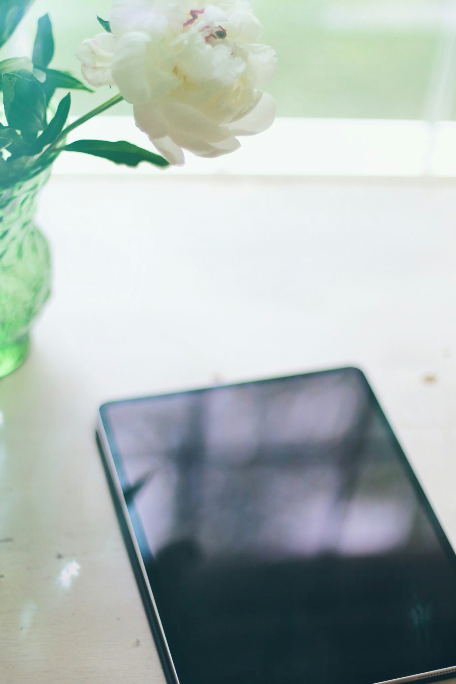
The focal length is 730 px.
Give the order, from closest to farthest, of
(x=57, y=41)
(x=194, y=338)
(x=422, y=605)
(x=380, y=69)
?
(x=422, y=605) < (x=194, y=338) < (x=57, y=41) < (x=380, y=69)

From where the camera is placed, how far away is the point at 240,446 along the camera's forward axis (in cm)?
63

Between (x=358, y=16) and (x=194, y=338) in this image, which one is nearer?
(x=194, y=338)

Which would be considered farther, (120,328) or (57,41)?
(57,41)

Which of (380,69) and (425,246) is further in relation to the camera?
(380,69)

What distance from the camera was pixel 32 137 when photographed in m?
0.49

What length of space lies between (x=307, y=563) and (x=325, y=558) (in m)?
0.02

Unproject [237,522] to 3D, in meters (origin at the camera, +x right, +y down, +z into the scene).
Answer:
(0.01, 0.14, 0.58)

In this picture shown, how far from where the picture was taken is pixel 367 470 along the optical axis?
0.63 metres

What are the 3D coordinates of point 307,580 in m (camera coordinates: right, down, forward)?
(0.06, 0.18, 0.55)

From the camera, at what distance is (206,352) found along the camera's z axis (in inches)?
28.8

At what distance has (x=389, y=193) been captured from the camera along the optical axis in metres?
0.94

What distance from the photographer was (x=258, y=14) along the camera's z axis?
252 cm

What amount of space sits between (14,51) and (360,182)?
1.60 ft

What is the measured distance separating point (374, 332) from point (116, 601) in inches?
15.1

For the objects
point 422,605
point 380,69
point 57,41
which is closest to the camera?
point 422,605

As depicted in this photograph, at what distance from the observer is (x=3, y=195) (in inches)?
20.4

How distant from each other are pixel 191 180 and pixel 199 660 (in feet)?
1.95

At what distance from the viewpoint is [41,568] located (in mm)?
567

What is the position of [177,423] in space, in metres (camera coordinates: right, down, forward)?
(-0.04, 0.07, 0.64)

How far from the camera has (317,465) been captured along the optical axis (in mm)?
627

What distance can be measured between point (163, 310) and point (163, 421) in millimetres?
164

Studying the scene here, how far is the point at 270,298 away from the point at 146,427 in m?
0.23
